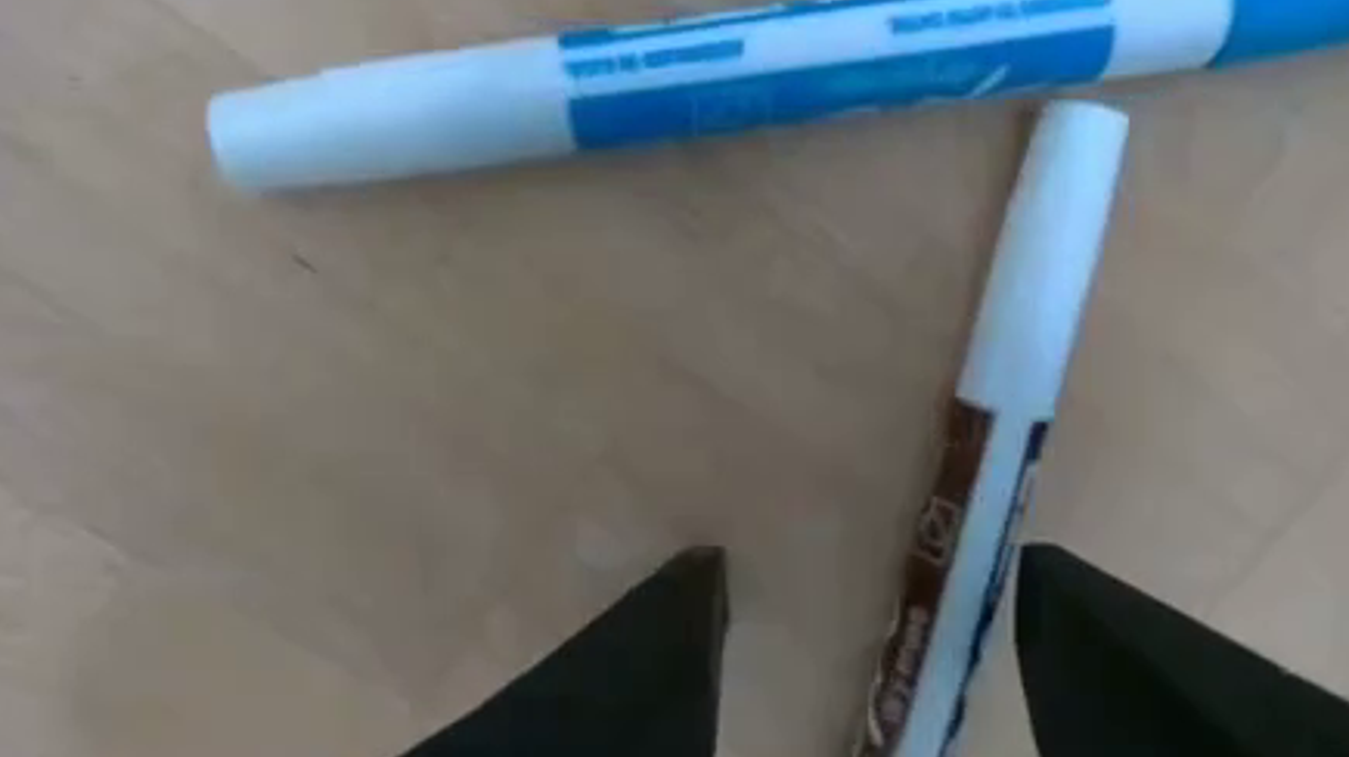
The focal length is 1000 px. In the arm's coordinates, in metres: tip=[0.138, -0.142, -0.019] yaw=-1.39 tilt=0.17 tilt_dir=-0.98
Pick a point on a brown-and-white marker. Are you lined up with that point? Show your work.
Brown-and-white marker: at (959, 519)
Where the gripper would land: (859, 583)
Gap right in the image ≈ 0.007 m
Gap up in the image ≈ 0.011 m
Image right, in the arm's axes = (cos(yaw), sin(yaw)) = (cos(-1.39), sin(-1.39)) = (0.180, -0.984)
Image up, in the arm's axes = (-sin(yaw), cos(yaw)) = (0.984, 0.180)
Move = gap right * image right + gap up * image up = 0.007 * (0.180, -0.984) + 0.011 * (0.984, 0.180) = (0.012, -0.005) m
Target = tip + move = (0.138, -0.142) + (0.012, -0.005) = (0.150, -0.147) m
Distance to move = sqrt(0.012^2 + (-0.005)^2) = 0.013 m
Lined up (within 0.02 m)? 0.013 < 0.02, so yes
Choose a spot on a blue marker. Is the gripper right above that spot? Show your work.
Blue marker: at (947, 23)
Where the gripper would land: (859, 583)
Gap right in the image ≈ 0.003 m
Gap up in the image ≈ 0.056 m
Image right, in the arm's axes = (cos(yaw), sin(yaw)) = (cos(-1.39), sin(-1.39)) = (0.180, -0.984)
Image up, in the arm's axes = (-sin(yaw), cos(yaw)) = (0.984, 0.180)
Move = gap right * image right + gap up * image up = 0.003 * (0.180, -0.984) + 0.056 * (0.984, 0.180) = (0.056, 0.007) m
Target = tip + move = (0.138, -0.142) + (0.056, 0.007) = (0.194, -0.135) m
Distance to move = sqrt(0.056^2 + 0.007^2) = 0.056 m
Lined up (within 0.02 m)? 0.056 >= 0.02, so no
